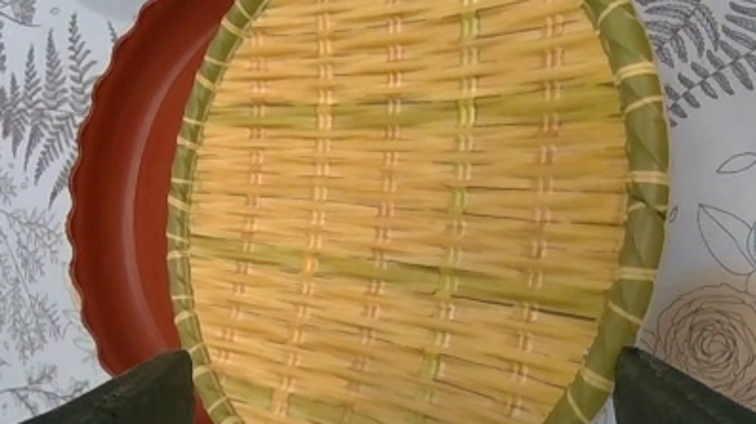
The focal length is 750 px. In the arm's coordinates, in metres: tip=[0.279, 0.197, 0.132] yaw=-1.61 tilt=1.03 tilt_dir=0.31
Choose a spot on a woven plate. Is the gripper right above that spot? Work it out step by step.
Woven plate: at (419, 196)
Where the gripper would land: (479, 358)
Gap right in the picture: about -0.023 m
Gap up in the picture: about 0.042 m
Picture right, in the arm's axes = (cos(yaw), sin(yaw)) = (cos(-1.61), sin(-1.61)) = (-0.039, -0.999)
Picture up, in the arm's axes = (-sin(yaw), cos(yaw)) = (0.999, -0.039)
Move = gap right * picture right + gap up * picture up = -0.023 * (-0.039, -0.999) + 0.042 * (0.999, -0.039) = (0.043, 0.021) m
New position = tip + move = (0.279, 0.197) + (0.043, 0.021) = (0.322, 0.218) m
Distance to move = sqrt(0.043^2 + 0.021^2) = 0.048 m
Lined up (within 0.02 m)? 0.048 >= 0.02, so no
